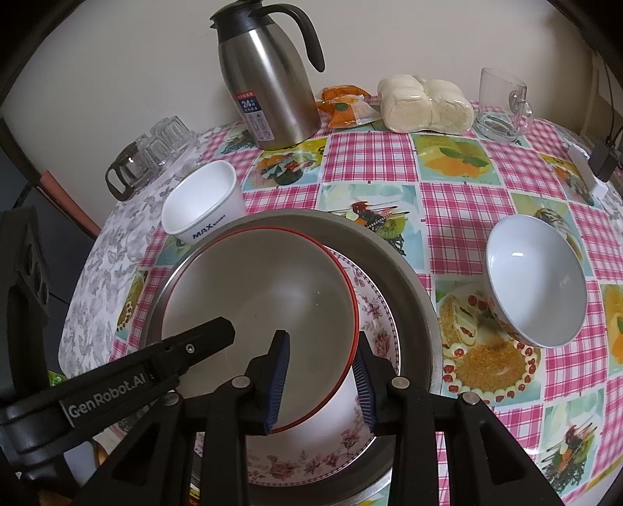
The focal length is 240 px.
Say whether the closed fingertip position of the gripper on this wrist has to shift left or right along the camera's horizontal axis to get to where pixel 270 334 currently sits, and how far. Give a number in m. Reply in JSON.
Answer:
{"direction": "left", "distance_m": 0.033}

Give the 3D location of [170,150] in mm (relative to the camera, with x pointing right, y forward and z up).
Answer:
(-339, 429, 291)

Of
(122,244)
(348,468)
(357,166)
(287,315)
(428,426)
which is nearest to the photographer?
(428,426)

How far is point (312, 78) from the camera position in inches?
14.90

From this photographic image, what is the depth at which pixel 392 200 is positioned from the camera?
24.6 cm

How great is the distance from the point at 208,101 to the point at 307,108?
0.34 metres

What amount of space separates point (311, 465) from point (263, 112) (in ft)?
1.34

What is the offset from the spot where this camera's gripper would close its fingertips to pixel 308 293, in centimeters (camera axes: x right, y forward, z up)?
(-0.5, 2.0, 2.5)

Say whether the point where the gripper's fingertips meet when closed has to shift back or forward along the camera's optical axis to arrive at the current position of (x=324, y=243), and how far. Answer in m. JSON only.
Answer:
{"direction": "forward", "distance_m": 0.044}

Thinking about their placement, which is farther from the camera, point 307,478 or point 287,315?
point 287,315

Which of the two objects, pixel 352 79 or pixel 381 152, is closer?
pixel 381 152

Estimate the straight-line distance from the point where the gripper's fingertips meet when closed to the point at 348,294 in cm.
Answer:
3.2

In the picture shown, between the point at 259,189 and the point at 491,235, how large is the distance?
0.28 meters

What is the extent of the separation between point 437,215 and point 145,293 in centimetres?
38.7

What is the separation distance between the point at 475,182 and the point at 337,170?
0.584ft

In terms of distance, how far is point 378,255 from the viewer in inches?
6.16

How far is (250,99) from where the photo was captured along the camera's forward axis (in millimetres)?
269

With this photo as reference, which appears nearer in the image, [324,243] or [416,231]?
[324,243]

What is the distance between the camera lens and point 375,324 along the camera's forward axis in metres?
0.15

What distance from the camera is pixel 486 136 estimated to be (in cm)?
26.8

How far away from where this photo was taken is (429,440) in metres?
0.05

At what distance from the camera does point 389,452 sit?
103 millimetres

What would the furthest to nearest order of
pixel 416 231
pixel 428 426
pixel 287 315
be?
pixel 416 231 > pixel 287 315 > pixel 428 426

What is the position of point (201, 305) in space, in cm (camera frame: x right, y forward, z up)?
(-7.6, 14.6, -2.1)

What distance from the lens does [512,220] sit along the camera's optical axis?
14.4 cm

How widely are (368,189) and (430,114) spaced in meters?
0.17

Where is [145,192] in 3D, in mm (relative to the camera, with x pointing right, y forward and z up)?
(-388, 419, 187)
